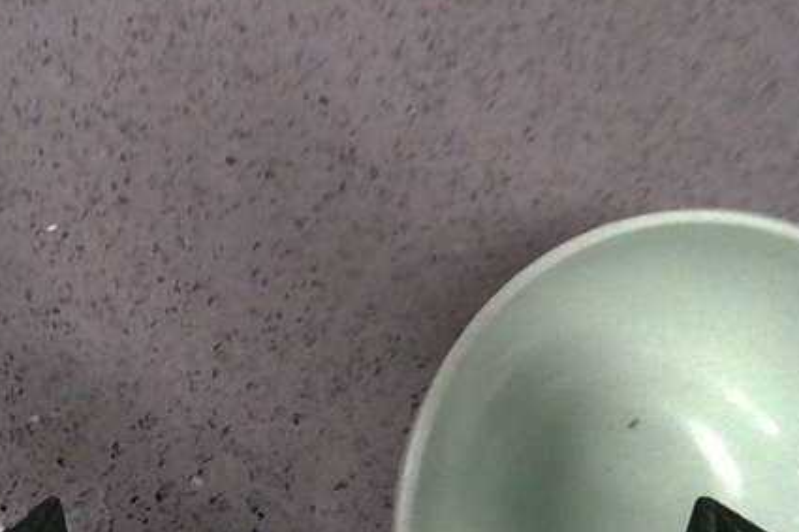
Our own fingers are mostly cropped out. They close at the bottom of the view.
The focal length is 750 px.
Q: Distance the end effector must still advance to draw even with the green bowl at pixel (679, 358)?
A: ~0.081 meters
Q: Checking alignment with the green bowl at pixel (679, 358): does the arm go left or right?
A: Right
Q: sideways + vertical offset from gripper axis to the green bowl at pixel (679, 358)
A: 0.084 meters right / 0.023 meters down
